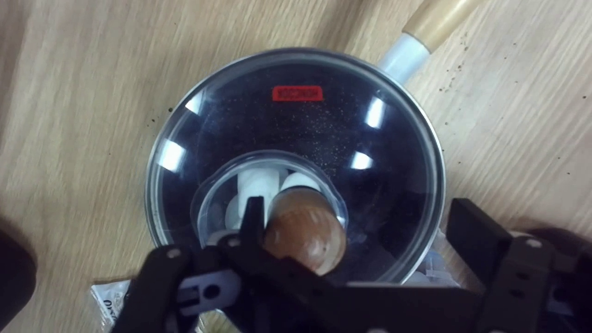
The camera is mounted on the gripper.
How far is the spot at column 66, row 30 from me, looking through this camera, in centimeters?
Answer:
Estimated at 23.8 cm.
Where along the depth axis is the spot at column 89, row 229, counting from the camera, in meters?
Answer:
Around 0.280 m.
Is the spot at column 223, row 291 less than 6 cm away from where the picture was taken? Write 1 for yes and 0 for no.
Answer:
0
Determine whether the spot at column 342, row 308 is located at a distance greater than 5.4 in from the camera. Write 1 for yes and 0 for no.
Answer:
0
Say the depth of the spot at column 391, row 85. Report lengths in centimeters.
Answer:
It's about 16.8 cm away.
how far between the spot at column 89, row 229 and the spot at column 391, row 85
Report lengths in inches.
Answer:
10.3 in or so.
